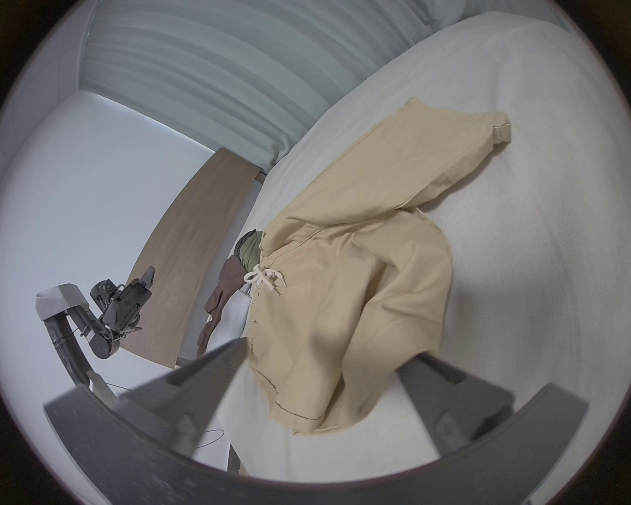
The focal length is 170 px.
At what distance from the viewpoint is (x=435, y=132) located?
15.2 cm

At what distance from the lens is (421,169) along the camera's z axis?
124mm

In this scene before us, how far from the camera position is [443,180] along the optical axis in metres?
0.113

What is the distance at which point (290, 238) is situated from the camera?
30.0 cm

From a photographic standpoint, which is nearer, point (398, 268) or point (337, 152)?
point (398, 268)

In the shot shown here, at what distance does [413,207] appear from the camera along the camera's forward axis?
13.8 cm

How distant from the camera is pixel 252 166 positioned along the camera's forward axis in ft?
4.220

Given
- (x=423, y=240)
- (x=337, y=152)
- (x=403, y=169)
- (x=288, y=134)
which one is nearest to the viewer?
(x=423, y=240)

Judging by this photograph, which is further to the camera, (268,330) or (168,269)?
(168,269)

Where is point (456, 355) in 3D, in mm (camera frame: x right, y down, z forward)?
(93, 66, 80)

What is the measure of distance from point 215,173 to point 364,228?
52.19 inches

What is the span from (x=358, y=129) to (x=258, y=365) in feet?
1.753

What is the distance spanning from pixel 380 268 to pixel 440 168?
10.1 centimetres

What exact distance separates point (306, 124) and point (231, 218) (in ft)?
2.702

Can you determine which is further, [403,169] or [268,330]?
[268,330]

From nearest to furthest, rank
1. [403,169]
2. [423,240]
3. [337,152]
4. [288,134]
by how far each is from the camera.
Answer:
[423,240]
[403,169]
[337,152]
[288,134]

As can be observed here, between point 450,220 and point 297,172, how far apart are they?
584mm

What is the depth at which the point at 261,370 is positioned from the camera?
21.9cm

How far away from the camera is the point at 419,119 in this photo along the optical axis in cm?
19.0

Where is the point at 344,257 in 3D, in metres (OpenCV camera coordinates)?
(0.033, 0.005, 0.182)

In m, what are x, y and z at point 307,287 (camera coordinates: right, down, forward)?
(-0.011, 0.048, 0.238)

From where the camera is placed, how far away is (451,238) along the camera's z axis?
0.375 ft

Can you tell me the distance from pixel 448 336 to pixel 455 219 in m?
0.093
